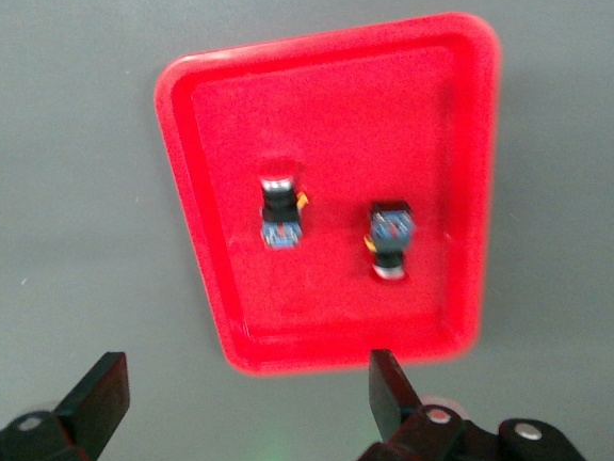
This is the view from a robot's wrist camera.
Looking at the image, does the red tray at (x=377, y=112) sit to the right of the end effector?
Yes.
How far forward is the red tray at (x=377, y=112), measured from the fingertips along where the gripper points, in mm?
193
Give the vertical distance between the gripper's pointing direction and the red tray at (x=377, y=112) in the hand-mounted camera view. Give it in mm. Positive means up.
136
